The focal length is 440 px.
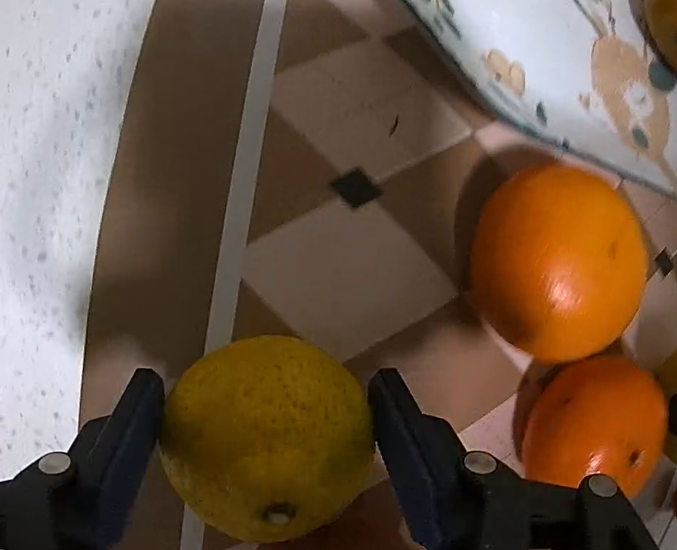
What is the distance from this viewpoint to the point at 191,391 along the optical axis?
0.317 feet

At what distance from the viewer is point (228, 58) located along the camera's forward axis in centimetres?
13.6

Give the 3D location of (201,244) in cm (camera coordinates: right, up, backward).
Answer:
(-4.3, 1.0, -13.5)

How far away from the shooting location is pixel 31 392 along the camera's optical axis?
0.406ft

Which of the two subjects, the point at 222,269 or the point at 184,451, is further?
the point at 222,269

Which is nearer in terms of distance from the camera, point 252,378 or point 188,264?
point 252,378

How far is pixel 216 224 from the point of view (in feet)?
0.45

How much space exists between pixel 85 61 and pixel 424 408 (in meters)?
0.17

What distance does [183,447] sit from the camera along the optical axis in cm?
9.0

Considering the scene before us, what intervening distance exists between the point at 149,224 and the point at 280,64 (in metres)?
0.07

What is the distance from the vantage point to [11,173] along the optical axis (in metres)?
0.12

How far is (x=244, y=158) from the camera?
0.14m

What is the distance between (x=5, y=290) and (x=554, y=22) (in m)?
0.25

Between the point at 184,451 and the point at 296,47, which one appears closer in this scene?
the point at 184,451

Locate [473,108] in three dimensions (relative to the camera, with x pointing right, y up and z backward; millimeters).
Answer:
(53, 62, -154)

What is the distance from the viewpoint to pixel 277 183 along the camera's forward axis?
14.0 cm

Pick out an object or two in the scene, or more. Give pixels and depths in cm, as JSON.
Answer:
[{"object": "yellow-green citrus", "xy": [261, 456], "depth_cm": 8.4}, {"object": "speckled counter", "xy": [9, 132], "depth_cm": 12.1}, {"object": "plate", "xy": [477, 10], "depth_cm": 14.7}]

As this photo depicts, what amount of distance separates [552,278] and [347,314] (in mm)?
67
